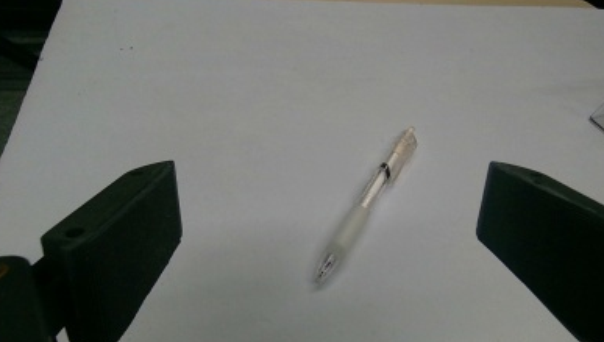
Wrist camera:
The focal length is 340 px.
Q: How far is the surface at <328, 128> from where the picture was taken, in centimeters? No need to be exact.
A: The distance from the camera to the surface at <328, 128> is 26 cm.
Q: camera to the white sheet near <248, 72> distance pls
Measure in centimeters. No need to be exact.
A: In this image, the depth of the white sheet near <248, 72> is roughly 29 cm.
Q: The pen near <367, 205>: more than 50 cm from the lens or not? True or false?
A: False.
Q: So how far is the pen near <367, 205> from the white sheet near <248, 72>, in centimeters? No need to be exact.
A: As the crow flies, the pen near <367, 205> to the white sheet near <248, 72> is 16 cm.
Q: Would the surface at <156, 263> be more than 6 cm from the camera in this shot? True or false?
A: True.
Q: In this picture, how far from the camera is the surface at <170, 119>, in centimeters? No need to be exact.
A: Relative to the camera, the surface at <170, 119> sits at a depth of 25 cm.
